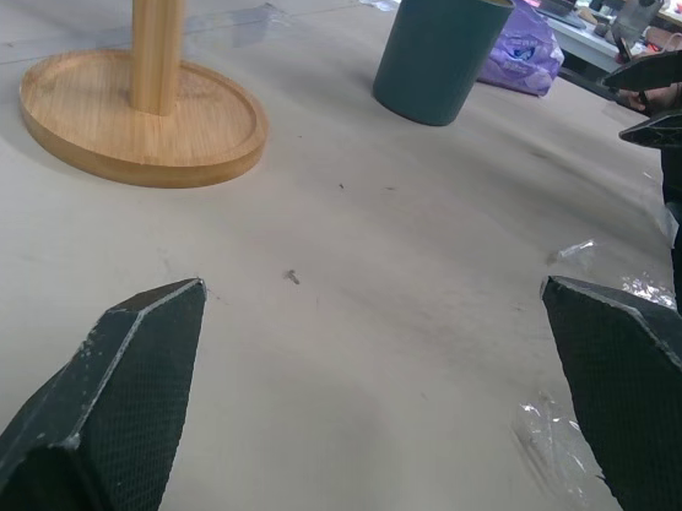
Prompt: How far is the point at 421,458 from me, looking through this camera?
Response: It's 15.0 cm away.

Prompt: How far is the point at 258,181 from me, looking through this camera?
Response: It's 24.1 cm away.

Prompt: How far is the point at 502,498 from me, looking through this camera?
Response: It's 14.8 cm away.

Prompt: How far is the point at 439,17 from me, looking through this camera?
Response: It's 31.2 cm away.

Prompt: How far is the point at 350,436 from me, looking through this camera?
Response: It's 14.8 cm away.

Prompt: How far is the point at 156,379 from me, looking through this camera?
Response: It's 7.5 cm away.

